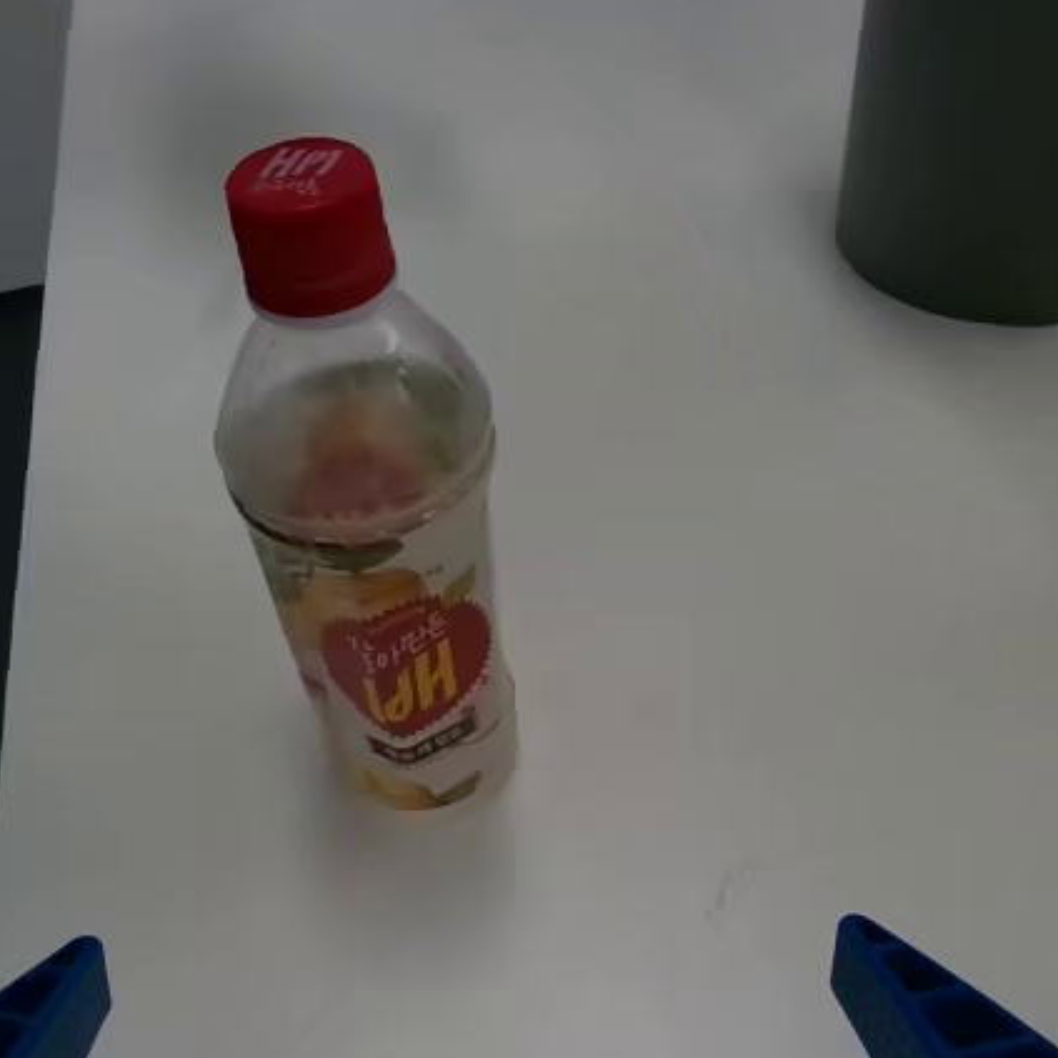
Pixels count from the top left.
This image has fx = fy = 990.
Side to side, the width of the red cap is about 29 millimetres.
